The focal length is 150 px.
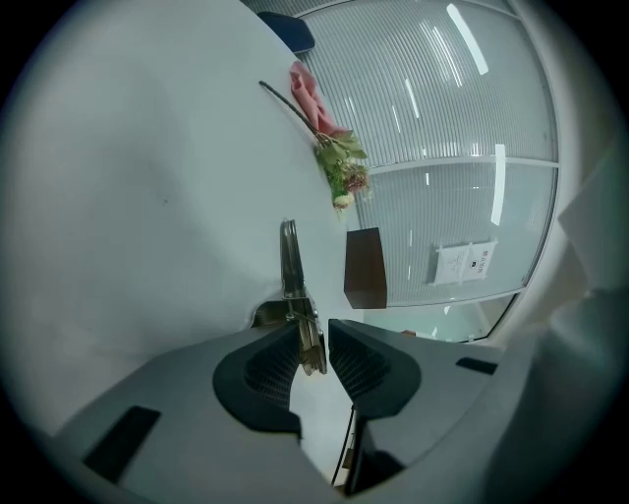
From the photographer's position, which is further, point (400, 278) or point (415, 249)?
point (400, 278)

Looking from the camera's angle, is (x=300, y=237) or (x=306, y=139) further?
(x=306, y=139)

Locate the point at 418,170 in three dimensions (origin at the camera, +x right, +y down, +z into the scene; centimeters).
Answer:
(56.2, -42.3, 63.9)

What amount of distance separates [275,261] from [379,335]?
3.70 inches

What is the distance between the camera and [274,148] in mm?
137

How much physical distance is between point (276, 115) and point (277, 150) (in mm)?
58

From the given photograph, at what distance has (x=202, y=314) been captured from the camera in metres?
0.062

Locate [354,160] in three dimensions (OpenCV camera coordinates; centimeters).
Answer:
(9.9, -21.3, 31.7)

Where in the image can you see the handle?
[288,267]

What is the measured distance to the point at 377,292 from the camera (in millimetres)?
313

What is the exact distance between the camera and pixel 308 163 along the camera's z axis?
0.719ft

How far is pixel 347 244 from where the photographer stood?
0.420 metres

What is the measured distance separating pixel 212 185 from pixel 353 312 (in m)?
0.457

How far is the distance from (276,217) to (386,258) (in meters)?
1.003

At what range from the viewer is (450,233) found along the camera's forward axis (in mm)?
734

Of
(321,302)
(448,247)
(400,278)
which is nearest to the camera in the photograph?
(321,302)

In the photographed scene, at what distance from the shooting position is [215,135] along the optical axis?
0.243 feet

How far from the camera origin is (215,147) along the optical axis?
0.246 feet
